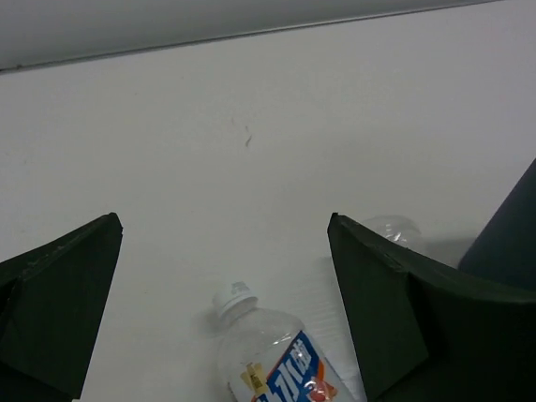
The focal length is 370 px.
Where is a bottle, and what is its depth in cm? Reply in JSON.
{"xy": [270, 362], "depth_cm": 22.0}
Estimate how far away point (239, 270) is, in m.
0.33
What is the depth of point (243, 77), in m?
0.51
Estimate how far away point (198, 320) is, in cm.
30.4
